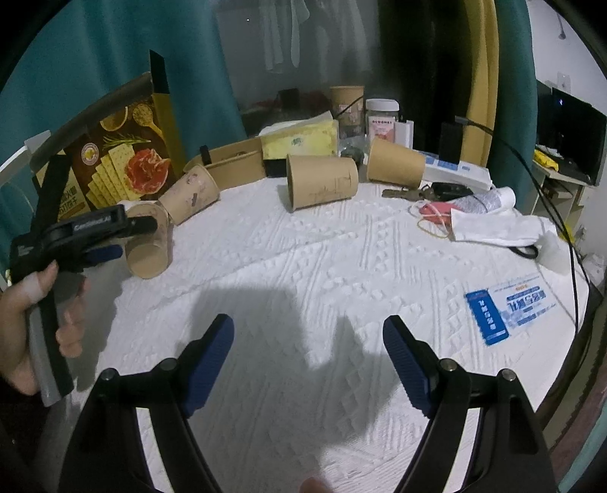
What is the depth value of the spot at (308, 254), in mm?

236 millimetres from the camera.

For this image, is the camera closer to the spot at (456, 86) or not, when compared with the spot at (487, 280)? Write 1 for yes and 0 for no.

0

Can you see whether the spot at (261, 393) or the spot at (386, 273) is farther from the camera?

The spot at (386, 273), by depth.

nearer the camera? the spot at (477, 256) or the spot at (161, 94)

That's the spot at (477, 256).

distance from the spot at (386, 273) to the spot at (161, 94), in mm?

I'd say 443 millimetres.

Length of the straight line joining the spot at (456, 86) and the spot at (477, 256), in mm?

Estimated: 781 millimetres.

